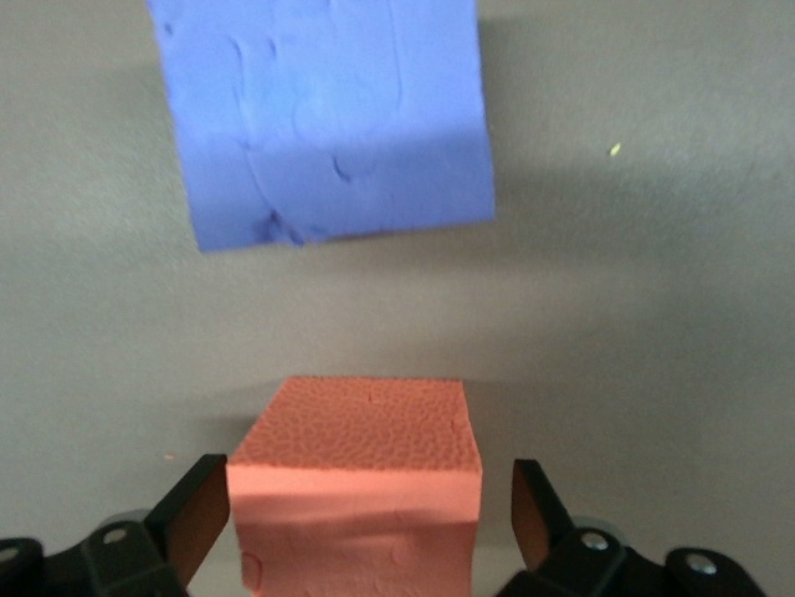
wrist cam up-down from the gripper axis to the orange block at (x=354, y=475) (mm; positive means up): 27
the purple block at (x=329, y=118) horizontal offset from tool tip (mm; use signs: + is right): -3
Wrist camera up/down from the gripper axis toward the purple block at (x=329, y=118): up
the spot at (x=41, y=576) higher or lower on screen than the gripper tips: lower
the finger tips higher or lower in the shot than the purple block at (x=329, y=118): lower
